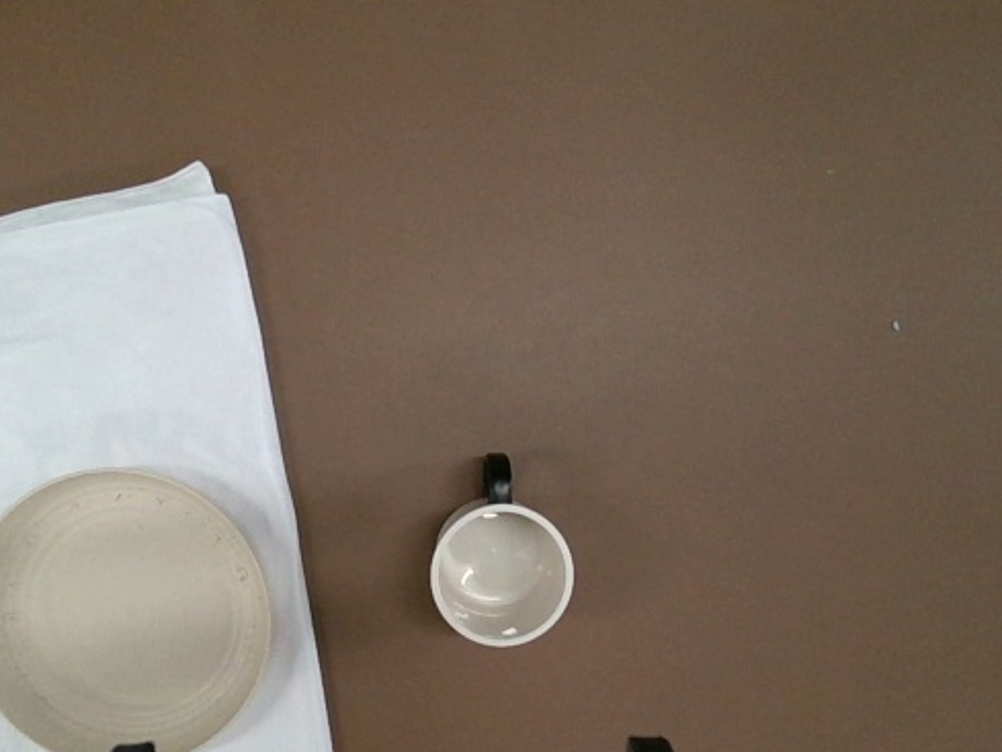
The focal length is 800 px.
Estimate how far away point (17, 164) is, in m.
0.588
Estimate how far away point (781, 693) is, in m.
0.621
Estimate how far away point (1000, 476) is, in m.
0.610
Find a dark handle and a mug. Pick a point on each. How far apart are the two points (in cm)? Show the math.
Dark handle: at (496, 472), depth ≈ 56.9 cm
Mug: at (503, 564), depth ≈ 60.6 cm
Difference in the image plane ≈ 7.1 cm
Depth difference = 60.6 - 56.9 = 3.7 cm
Distance = sqrt(difference in the image plane^2 + depth difference^2) = sqrt(7.1^2 + 3.7^2) = 8.0 cm
